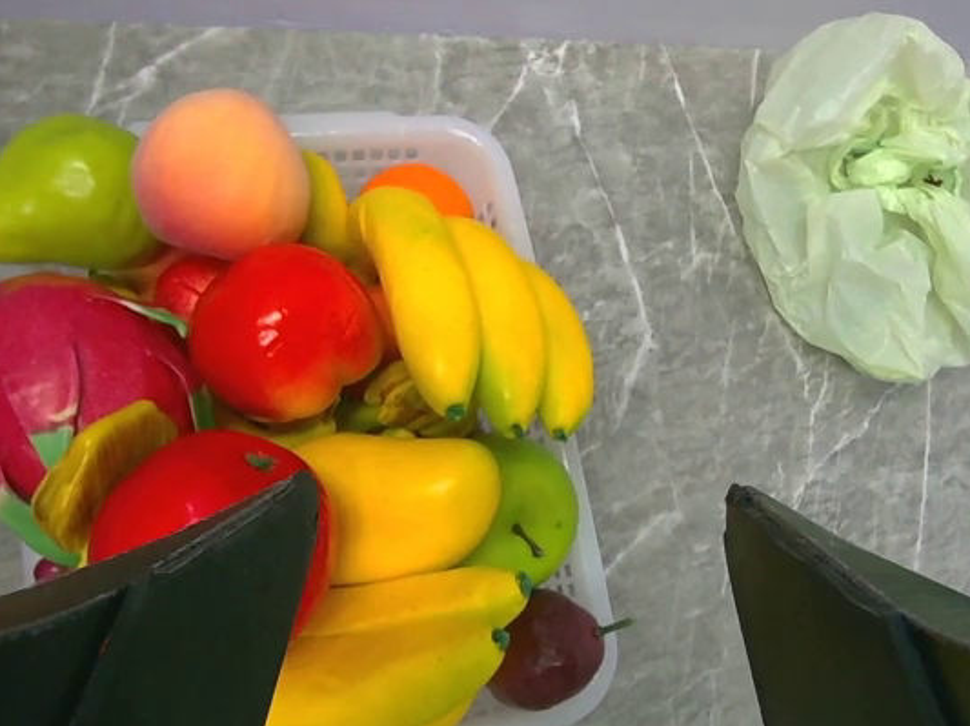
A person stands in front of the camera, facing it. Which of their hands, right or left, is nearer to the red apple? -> right
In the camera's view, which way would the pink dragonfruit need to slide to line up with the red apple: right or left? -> right
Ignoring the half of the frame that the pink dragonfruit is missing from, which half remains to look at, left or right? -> left
